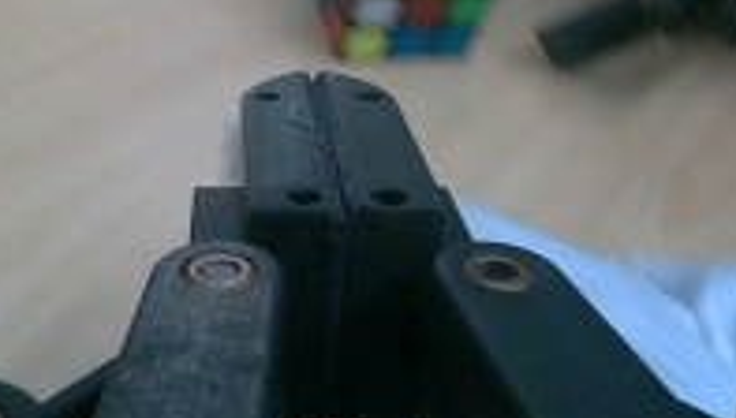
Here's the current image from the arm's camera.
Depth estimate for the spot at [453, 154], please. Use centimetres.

Somewhere near 30.6 cm.

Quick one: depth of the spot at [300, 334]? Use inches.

About 3.3 in from the camera.

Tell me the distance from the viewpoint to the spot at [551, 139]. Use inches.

I'd estimate 12.7 in.

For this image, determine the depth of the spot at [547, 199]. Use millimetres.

The camera is 305 mm from the spot at [547, 199].

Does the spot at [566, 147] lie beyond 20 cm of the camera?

yes

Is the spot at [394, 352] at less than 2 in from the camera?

no

